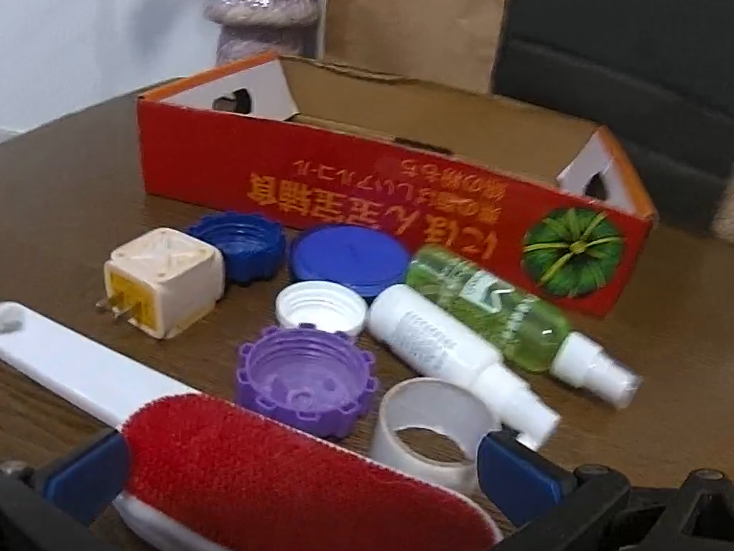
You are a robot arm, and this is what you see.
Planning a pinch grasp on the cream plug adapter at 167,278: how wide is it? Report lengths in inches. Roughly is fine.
Around 2 inches across.
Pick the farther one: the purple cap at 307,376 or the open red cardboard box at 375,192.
The open red cardboard box lies farther out.
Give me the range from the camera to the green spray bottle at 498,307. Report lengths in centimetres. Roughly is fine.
Approximately 24 centimetres.
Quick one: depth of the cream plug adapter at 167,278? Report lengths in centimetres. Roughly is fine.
The depth is 23 centimetres.
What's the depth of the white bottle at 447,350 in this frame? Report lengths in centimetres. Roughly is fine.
Close to 22 centimetres.
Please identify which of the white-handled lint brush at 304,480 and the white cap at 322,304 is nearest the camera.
The white-handled lint brush is in front.
